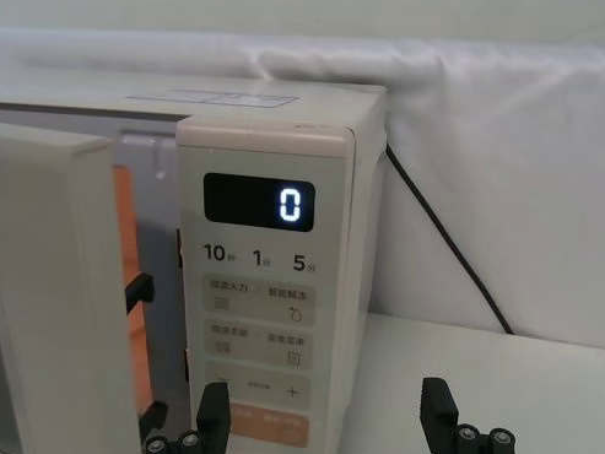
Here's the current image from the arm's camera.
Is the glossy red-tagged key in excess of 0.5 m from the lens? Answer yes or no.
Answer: No glossy red-tagged key visible
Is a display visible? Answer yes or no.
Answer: Yes
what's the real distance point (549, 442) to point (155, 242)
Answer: 0.348 m
